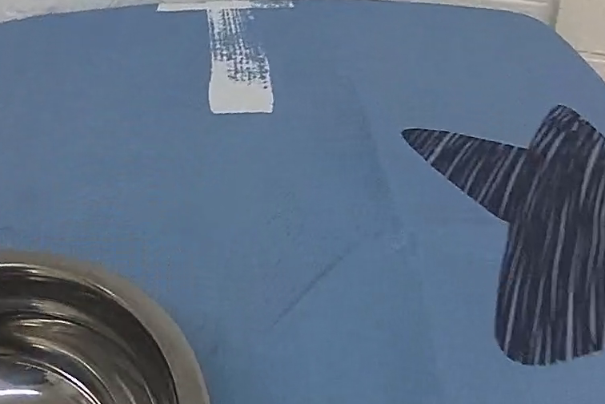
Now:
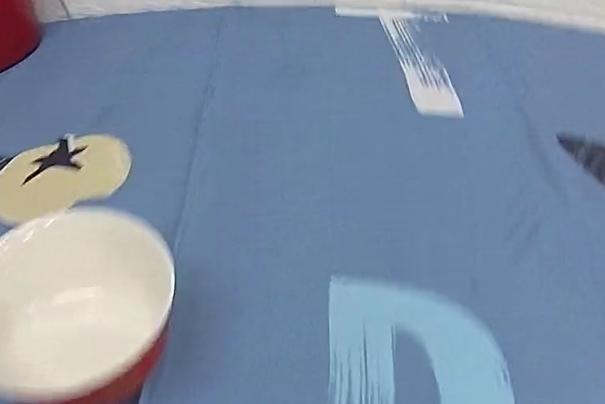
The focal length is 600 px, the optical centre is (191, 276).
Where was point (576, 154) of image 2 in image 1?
[428, 152]
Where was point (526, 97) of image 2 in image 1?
[370, 85]
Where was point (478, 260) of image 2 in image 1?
[230, 311]
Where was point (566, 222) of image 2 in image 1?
[390, 246]
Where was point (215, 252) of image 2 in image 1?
out of view
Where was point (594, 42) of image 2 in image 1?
[484, 20]
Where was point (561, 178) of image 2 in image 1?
[397, 184]
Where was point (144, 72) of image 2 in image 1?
out of view
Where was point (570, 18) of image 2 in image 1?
out of view
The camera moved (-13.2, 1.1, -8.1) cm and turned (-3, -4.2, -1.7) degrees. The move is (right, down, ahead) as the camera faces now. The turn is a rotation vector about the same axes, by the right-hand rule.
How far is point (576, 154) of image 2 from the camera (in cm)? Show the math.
Same point in image 1: (428, 152)
Lens distortion: too large to triangulate
Depth ≈ 36.9 cm
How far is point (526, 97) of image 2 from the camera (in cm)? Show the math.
Same point in image 1: (370, 85)
Lens distortion: too large to triangulate
Depth ≈ 42.3 cm
